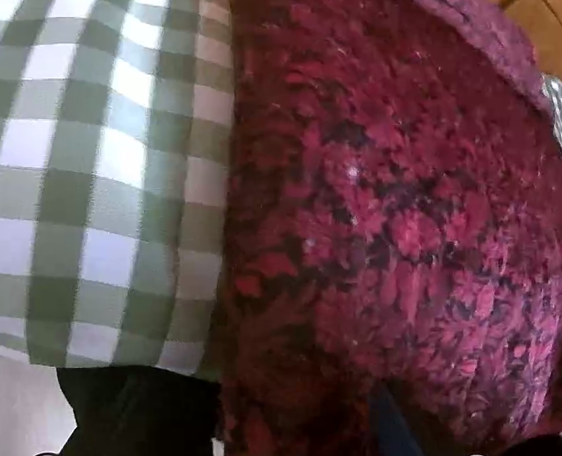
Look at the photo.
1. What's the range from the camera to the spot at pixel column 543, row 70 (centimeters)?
76.3 cm
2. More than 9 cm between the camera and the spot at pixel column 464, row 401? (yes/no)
yes
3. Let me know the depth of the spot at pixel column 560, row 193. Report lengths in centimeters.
30.4 cm
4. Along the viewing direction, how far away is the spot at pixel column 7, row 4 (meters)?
0.122 m
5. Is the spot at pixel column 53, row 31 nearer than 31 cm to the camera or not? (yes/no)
yes
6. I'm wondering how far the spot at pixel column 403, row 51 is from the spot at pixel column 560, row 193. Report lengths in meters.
0.203 m
